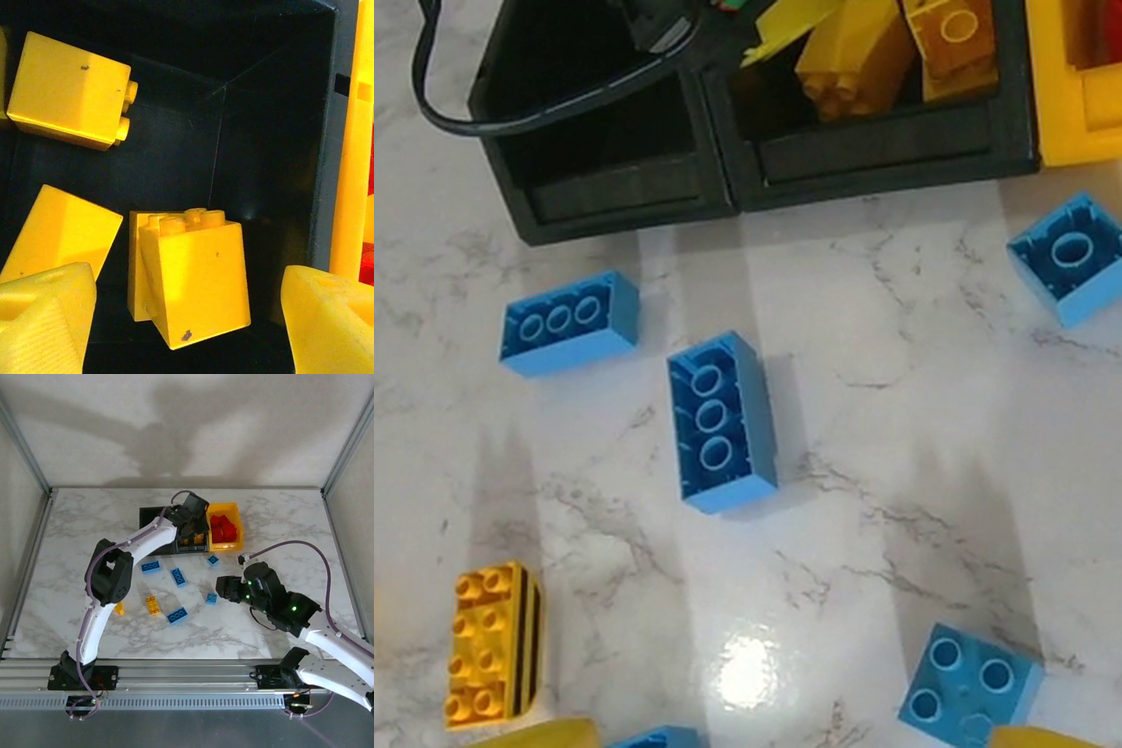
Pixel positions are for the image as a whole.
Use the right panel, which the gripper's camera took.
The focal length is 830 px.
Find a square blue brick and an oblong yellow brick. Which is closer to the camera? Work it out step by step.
Square blue brick: pixel (971, 688), depth ≈ 23.9 cm
Oblong yellow brick: pixel (490, 641), depth ≈ 32.7 cm
Depths: 23.9 < 32.7
Closer to the camera: square blue brick
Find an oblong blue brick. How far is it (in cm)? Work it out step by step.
Position in the image: (723, 421)
Edge pixels: (715, 335), (732, 510)
Apparent size = sqrt((732 - 715)^2 + (510 - 335)^2) = 176 px
True size ≈ 7.0 cm
Distance = focal length * true size / apparent size = 830 * 7.0 / 176 = 33.0 cm
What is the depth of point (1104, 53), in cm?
28.1
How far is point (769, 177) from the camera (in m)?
0.326
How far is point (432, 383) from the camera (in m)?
0.433
